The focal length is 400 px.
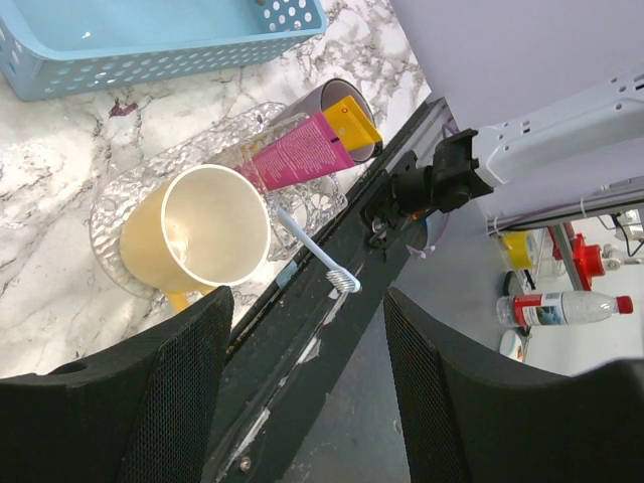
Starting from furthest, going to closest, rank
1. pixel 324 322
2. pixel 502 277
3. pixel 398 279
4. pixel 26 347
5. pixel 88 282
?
1. pixel 502 277
2. pixel 398 279
3. pixel 324 322
4. pixel 88 282
5. pixel 26 347

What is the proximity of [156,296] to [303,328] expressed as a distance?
0.167 meters

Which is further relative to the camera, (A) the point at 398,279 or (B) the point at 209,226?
(A) the point at 398,279

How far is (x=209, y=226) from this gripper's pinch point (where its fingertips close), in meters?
0.194

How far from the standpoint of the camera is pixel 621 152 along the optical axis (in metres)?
0.694

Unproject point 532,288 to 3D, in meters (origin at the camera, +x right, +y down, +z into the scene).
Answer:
(0.552, 0.111, 1.042)

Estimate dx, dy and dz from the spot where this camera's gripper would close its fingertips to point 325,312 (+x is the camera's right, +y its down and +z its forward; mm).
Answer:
(7, 58, 313)

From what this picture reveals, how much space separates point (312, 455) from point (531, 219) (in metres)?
0.661

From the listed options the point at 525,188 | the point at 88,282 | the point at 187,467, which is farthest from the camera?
the point at 525,188

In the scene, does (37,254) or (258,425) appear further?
(258,425)

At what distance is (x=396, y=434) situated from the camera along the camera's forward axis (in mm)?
520

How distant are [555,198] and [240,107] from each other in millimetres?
671

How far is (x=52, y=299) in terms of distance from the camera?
0.271m

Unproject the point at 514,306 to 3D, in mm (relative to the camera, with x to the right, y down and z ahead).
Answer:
(387, 123, 801)

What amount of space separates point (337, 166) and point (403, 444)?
1.353ft

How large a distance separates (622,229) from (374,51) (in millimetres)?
1019

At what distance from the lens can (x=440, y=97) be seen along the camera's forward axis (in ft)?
2.613

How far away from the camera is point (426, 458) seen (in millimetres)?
87

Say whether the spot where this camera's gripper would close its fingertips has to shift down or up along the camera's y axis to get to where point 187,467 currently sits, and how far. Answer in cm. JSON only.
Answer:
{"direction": "down", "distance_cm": 3.8}

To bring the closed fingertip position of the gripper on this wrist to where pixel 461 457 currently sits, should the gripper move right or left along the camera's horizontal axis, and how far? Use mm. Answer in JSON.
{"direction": "right", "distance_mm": 30}

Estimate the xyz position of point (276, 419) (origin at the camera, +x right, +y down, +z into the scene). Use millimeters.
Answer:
(-48, 170, 386)

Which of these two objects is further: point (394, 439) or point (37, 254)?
point (394, 439)

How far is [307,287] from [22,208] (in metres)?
0.271

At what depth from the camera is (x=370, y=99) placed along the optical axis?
0.610m

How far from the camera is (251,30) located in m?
0.444

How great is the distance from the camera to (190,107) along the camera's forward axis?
1.229 ft

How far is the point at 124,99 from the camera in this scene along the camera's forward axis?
32.9 centimetres
